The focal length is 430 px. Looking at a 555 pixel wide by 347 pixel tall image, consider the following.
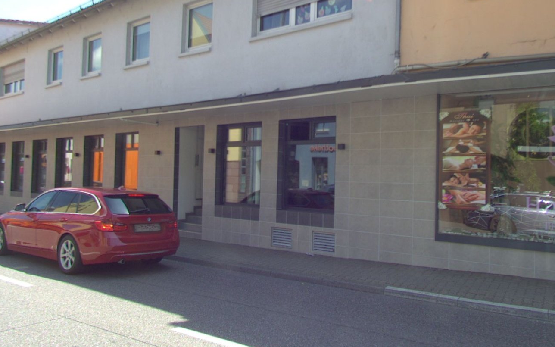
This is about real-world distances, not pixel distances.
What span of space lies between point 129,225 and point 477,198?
17.9ft

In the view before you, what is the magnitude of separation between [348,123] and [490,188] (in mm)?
2696

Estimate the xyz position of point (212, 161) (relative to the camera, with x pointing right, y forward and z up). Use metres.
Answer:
(-1.59, 10.47, 0.29)

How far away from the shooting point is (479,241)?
6885 mm

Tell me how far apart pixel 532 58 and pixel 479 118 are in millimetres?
1130

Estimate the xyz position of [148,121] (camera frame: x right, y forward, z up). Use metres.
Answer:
(-3.60, 11.87, 1.41)

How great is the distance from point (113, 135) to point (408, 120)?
914 cm

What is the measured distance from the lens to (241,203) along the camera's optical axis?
10.1 meters

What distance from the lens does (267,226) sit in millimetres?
9332

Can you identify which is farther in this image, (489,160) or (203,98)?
(203,98)

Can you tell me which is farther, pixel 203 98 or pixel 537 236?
pixel 203 98

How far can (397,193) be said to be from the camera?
7667 millimetres

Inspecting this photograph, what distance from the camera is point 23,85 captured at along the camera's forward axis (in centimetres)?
1695

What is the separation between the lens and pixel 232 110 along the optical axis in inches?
391

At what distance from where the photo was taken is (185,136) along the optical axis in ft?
38.2

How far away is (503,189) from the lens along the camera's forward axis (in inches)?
289

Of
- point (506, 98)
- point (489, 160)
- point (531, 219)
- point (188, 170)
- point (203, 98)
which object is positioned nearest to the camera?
point (489, 160)

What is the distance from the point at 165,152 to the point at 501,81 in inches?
322

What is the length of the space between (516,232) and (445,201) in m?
1.27

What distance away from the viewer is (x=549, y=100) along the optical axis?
8121 mm

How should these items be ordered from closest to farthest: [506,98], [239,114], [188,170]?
[506,98] → [239,114] → [188,170]

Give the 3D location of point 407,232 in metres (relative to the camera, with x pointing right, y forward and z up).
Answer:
(2.26, 7.51, -0.98)
